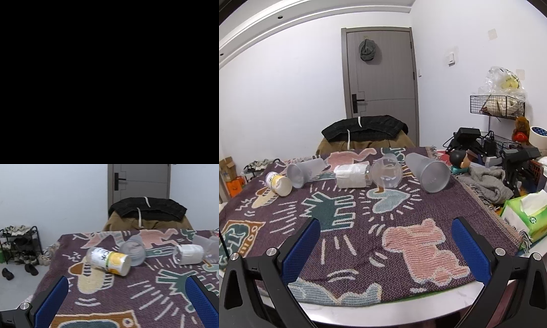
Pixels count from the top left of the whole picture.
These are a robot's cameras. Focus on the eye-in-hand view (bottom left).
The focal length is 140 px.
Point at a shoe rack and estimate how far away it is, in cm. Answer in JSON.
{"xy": [18, 242], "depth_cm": 149.7}
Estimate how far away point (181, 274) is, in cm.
39.4
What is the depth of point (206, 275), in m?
0.380
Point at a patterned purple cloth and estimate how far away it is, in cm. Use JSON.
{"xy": [147, 299], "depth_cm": 30.5}
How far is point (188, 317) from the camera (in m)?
0.245
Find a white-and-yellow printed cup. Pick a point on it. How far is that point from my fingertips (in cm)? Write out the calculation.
Where the fingertips would meet: pixel (125, 271), depth ~ 13.1 cm
White-and-yellow printed cup: pixel (110, 260), depth ~ 38.1 cm
Forward = object depth - fingertip depth = 38.1 - 13.1 = 25.0 cm
Right of the fingertips ~ -4.4 cm
Down from the fingertips ~ 3.7 cm
Straight-line distance = sqrt(forward**2 + right**2 + down**2) = sqrt(25.0**2 + (-4.4)**2 + 3.7**2) = 25.7 cm
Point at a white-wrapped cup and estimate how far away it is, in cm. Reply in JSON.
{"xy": [189, 254], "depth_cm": 41.9}
